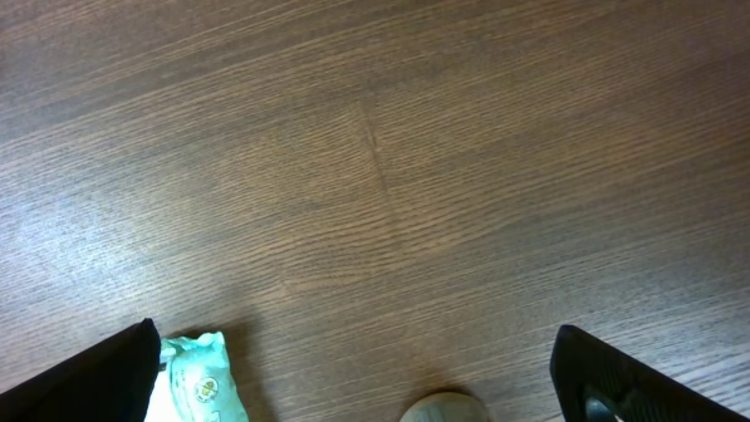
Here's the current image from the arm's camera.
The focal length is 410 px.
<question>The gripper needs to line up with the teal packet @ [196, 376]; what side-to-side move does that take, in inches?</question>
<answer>Left by 3.3 in.</answer>
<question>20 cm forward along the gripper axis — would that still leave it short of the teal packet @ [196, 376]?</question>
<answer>No.</answer>
